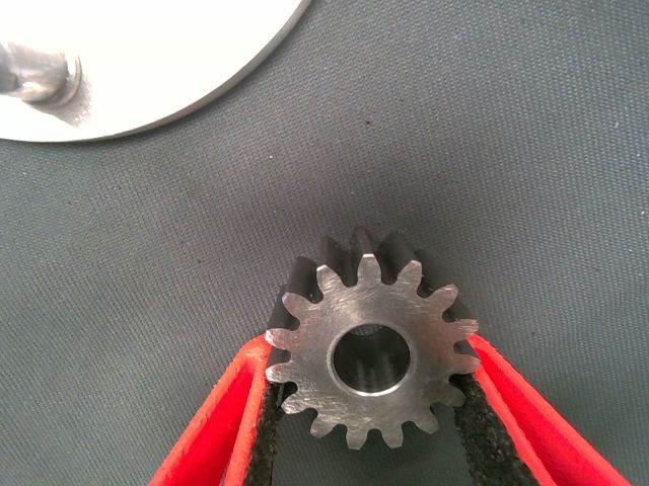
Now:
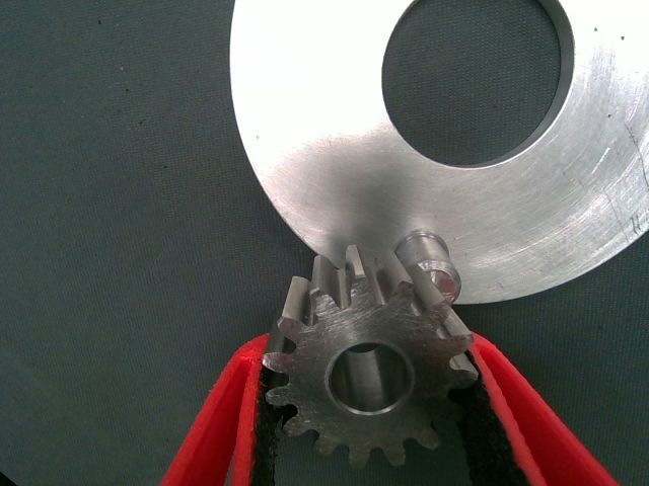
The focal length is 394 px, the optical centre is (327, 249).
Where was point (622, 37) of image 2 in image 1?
out of view
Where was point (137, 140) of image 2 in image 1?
out of view
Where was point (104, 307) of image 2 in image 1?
out of view
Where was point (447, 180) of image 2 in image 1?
out of view
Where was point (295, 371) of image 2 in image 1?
moved
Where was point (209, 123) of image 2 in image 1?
out of view
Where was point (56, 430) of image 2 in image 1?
out of view
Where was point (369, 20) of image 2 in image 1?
out of view
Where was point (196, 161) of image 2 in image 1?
out of view
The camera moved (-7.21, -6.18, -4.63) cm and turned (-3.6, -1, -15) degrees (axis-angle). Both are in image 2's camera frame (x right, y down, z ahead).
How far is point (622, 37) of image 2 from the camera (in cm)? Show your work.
In image 1: out of view, so can't triangulate
Depth by eye: about 10.1 cm
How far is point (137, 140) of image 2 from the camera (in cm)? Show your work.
In image 1: out of view, so can't triangulate
Depth by eye: about 12.5 cm
